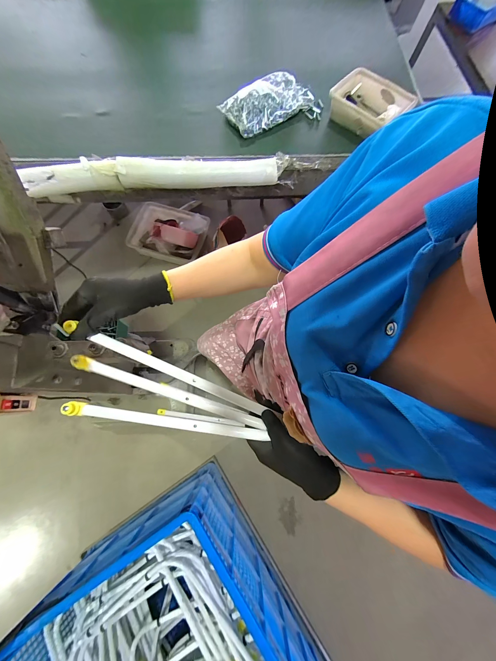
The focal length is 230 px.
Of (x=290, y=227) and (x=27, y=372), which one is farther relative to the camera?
(x=27, y=372)

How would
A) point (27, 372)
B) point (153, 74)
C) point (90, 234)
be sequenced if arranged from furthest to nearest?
point (90, 234)
point (153, 74)
point (27, 372)

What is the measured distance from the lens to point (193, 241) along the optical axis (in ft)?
5.201

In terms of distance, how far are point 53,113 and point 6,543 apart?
2.001 metres

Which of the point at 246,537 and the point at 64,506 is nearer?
the point at 246,537

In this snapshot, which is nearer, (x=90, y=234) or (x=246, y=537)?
(x=246, y=537)

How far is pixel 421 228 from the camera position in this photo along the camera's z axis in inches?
6.77

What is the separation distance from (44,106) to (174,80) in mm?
465

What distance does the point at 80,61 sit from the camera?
881mm

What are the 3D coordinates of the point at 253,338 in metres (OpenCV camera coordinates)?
(0.014, 0.020, 0.565)

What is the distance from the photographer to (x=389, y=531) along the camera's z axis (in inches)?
11.86

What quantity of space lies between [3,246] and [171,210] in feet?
5.628

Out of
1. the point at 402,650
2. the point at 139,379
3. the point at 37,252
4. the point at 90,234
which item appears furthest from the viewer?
the point at 90,234

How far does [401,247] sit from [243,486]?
1503 millimetres

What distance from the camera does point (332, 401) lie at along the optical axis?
22.3 centimetres

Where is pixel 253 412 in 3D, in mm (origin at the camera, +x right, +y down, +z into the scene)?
(9, 138, 395)

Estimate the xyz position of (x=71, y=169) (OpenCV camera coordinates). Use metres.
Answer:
(-0.534, -0.487, 0.711)

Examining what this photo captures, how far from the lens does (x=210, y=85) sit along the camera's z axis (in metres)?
0.875

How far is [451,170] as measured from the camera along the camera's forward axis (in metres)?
0.166

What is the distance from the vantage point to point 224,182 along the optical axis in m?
0.764

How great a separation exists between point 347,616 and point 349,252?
1906mm

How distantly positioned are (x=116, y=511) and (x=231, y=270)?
1545 millimetres

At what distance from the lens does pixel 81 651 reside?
718mm
